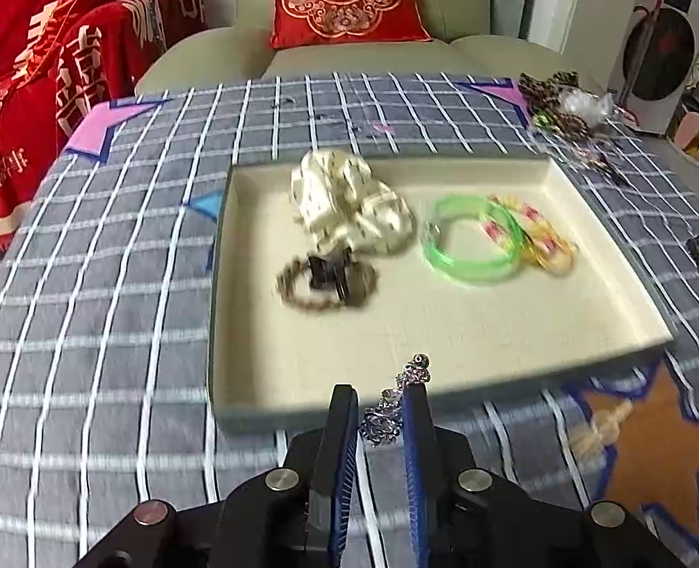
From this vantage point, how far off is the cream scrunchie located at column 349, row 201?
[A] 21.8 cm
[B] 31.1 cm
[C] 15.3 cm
[B] 31.1 cm
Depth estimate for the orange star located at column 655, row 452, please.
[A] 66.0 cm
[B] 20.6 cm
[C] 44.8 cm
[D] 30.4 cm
[B] 20.6 cm
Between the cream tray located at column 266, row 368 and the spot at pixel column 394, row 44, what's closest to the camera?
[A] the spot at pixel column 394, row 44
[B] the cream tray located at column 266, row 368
[B] the cream tray located at column 266, row 368
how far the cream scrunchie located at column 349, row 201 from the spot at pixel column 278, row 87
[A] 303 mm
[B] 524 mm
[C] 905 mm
[A] 303 mm
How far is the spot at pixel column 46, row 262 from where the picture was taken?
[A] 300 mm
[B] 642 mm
[A] 300 mm
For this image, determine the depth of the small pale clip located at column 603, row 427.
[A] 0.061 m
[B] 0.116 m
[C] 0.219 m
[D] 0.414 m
[C] 0.219 m
